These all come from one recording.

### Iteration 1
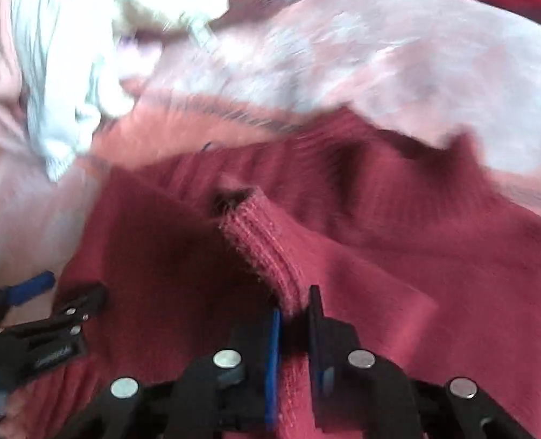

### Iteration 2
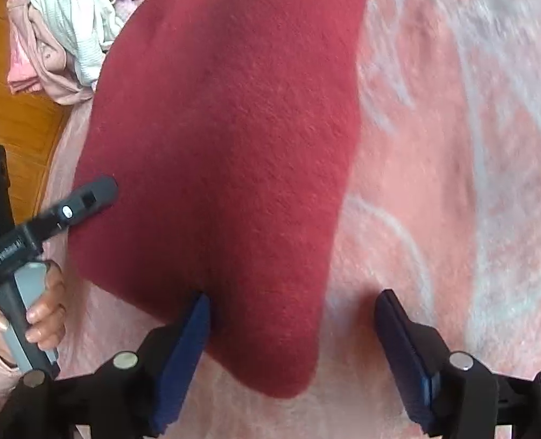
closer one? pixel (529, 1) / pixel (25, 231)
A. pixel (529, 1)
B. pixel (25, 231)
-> A
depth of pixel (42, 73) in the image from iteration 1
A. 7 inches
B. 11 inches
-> B
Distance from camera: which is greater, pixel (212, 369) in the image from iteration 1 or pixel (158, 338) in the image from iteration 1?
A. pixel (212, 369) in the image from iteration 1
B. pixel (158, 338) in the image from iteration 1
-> B
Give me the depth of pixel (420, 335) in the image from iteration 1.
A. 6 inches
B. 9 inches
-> A
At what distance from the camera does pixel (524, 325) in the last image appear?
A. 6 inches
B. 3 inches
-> B
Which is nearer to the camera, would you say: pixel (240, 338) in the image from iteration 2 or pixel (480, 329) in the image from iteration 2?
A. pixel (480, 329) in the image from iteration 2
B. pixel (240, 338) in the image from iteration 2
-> A
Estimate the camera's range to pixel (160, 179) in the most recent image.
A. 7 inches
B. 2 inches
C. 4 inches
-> A
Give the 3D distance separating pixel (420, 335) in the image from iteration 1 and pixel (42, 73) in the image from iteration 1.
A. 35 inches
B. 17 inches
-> B
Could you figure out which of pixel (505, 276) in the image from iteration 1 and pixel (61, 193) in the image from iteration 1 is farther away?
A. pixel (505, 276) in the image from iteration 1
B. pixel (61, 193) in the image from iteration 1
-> B
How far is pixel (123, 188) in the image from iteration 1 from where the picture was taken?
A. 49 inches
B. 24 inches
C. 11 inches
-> C
